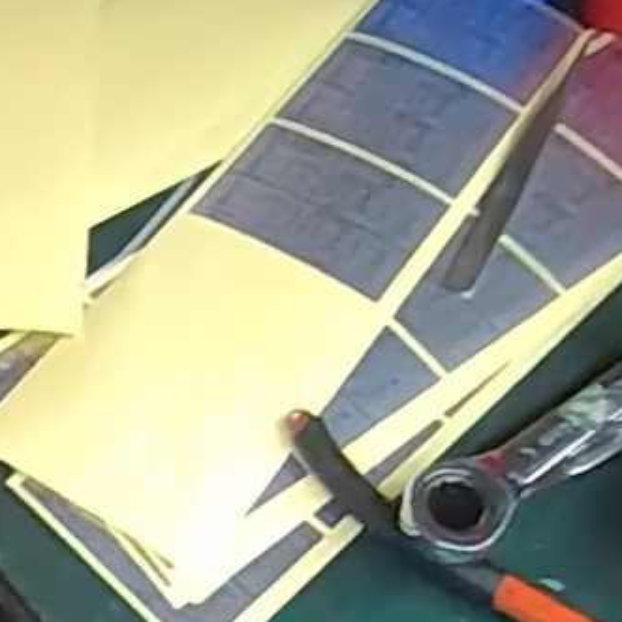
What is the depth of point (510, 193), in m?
0.386
